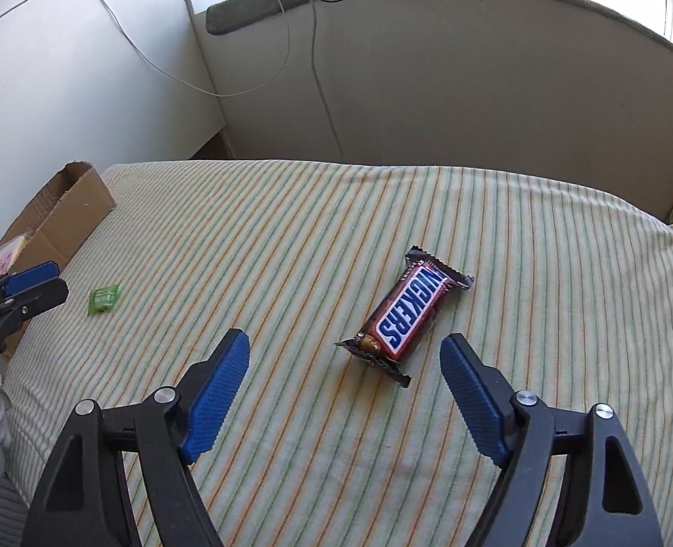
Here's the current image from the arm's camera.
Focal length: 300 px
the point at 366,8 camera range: 13.9 inches
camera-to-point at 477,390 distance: 3.1 inches
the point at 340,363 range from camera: 5.9 inches
